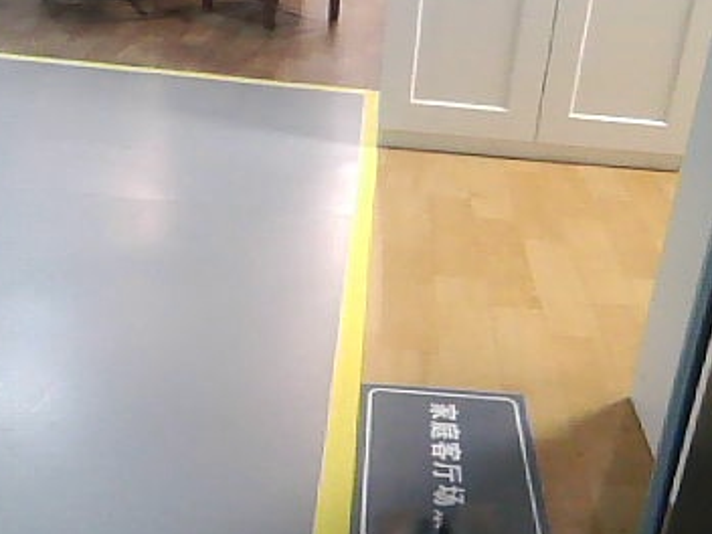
What depth would a depth sensor at the camera report for the point at <379, 237>?
2.45 m

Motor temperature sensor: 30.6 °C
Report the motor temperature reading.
The motor temperature reads 30.6 °C.

Compare the depth of the point at <462, 7> and the point at <308, 350>; which is closer to the camera?
the point at <308, 350>

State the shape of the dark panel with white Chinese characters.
It is rectangular.

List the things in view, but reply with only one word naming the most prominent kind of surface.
Floor

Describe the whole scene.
The photo looks down at an indoor floor, with a large shiny grey area edged by a yellow strip on the left and light wood-look flooring on the right. Pale panelled cabinet-like doors stand at the top right, and dark furniture legs show at the top left. A dark panel with a white border and white Chinese characters is at the bottom.

Depth comparison between the dark floor sign @ <450, 466> and the point at <365, 288>: which is farther?
the point at <365, 288>

